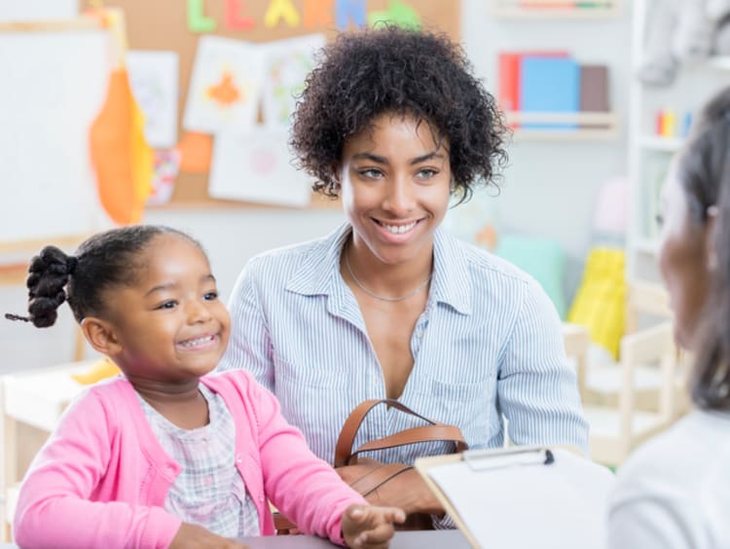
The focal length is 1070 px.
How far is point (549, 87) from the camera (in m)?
4.051
